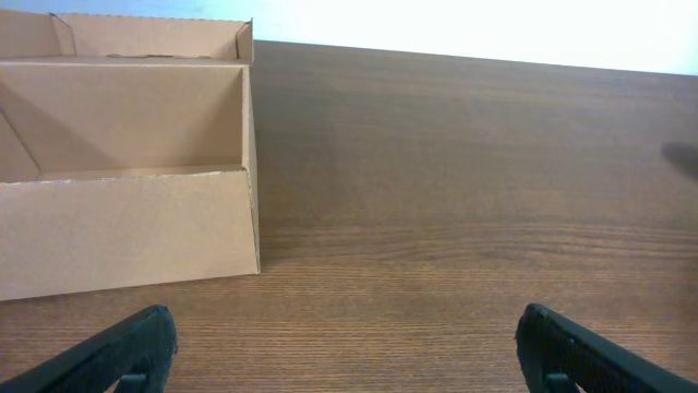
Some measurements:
If I drew a straight line from pixel (144, 132) to pixel (590, 28), how long would it be?
[A] 134 cm [B] 36 cm [C] 69 cm
[C]
Please compute the straight-line distance between pixel (57, 107) and pixel (675, 371).
[A] 98 cm [B] 376 cm [C] 50 cm [D] 192 cm
[C]
Could you estimate how far pixel (79, 23) is from the camera?
[A] 22 cm [B] 57 cm [C] 36 cm [D] 93 cm
[C]
What distance separates pixel (675, 371) from the camera?
[A] 44 cm [B] 14 cm [C] 77 cm [D] 25 cm
[D]
What's the z-distance of pixel (145, 198) from the camera?
[A] 29 cm [B] 19 cm [C] 13 cm [D] 8 cm
[B]
